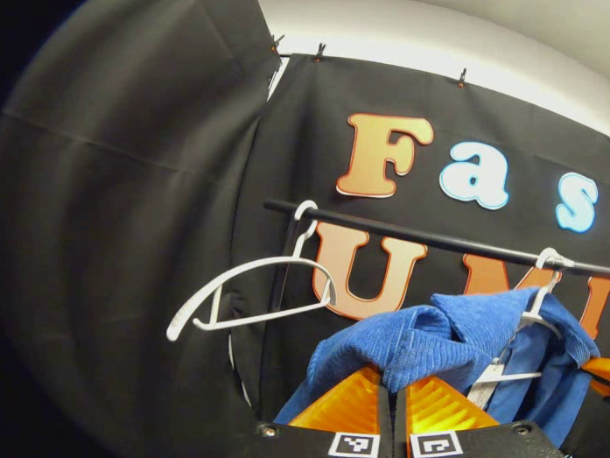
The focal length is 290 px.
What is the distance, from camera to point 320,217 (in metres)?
0.38

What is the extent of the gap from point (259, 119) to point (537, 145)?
0.96m

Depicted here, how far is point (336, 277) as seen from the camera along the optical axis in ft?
2.56

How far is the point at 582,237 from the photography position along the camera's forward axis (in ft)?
1.83

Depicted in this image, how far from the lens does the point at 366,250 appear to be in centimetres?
75.9

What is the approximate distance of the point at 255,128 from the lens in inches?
35.56

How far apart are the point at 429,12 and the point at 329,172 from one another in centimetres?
125.1

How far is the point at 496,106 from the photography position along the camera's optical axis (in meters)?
0.69

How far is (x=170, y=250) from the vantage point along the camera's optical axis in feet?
2.18

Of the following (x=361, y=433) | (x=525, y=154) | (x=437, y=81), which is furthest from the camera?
(x=437, y=81)

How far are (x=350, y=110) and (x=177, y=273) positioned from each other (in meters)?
0.76

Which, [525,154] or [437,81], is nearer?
[525,154]

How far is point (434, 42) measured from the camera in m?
0.94

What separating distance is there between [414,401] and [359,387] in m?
0.03

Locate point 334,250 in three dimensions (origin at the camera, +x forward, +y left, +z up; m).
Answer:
(0.781, -0.082, -0.070)

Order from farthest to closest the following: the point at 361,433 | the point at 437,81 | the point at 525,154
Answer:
the point at 437,81
the point at 525,154
the point at 361,433

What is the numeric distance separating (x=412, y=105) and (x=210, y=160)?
657 mm

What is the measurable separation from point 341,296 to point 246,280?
301mm

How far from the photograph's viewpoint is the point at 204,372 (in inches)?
30.59

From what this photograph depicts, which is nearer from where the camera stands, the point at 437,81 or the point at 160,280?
the point at 160,280

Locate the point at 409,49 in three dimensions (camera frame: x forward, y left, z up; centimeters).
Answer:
(96.3, -39.0, 93.3)

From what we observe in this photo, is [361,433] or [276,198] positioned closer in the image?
[361,433]

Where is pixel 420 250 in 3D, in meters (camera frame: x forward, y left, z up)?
(0.715, -0.313, -0.070)
